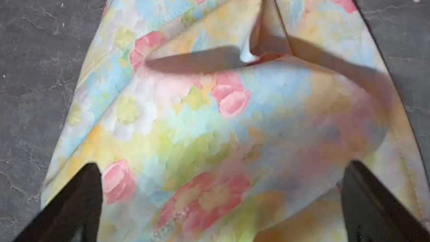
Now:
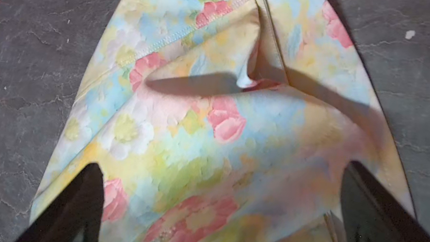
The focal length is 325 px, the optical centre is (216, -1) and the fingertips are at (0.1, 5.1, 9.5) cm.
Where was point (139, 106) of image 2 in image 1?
[141, 87]
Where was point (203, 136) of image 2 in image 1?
[208, 111]
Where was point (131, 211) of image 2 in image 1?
[140, 191]
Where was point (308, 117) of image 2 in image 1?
[315, 86]
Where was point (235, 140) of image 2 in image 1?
[241, 113]
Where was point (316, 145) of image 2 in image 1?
[325, 113]
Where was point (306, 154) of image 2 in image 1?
[315, 123]
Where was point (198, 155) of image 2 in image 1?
[205, 131]
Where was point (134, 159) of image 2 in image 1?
[139, 139]
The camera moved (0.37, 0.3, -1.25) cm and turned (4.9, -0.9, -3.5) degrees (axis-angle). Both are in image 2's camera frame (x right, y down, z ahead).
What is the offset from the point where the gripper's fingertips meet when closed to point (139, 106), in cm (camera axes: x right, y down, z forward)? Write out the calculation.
In image 1: (141, 87)
Lens distortion: small
Corrected for the turn = (141, 87) rotated by (-4.9, 0.9, 3.5) degrees = (138, 112)
Disparity in y = 112 - 106 = 6 px, too small to triangulate
Depth: about 26.9 cm
Right of the camera: about -6.4 cm
Down from the camera: about 8.3 cm
From the fingertips = (right, down, depth) - fingertips = (-6.4, 8.3, 26.9) - (0.1, 5.1, 9.5) = (-6.5, 3.2, 17.4) cm
Between the fingers? no
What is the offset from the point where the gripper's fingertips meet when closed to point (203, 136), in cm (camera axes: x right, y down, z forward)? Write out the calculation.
In image 1: (208, 111)
Lens distortion: small, but non-square pixels can throw off triangulation
Depth: about 24.1 cm
Right of the camera: about -1.0 cm
Down from the camera: about 9.5 cm
From the fingertips = (right, down, depth) - fingertips = (-1.0, 9.5, 24.1) - (0.1, 5.1, 9.5) = (-1.1, 4.4, 14.6) cm
Between the fingers? no
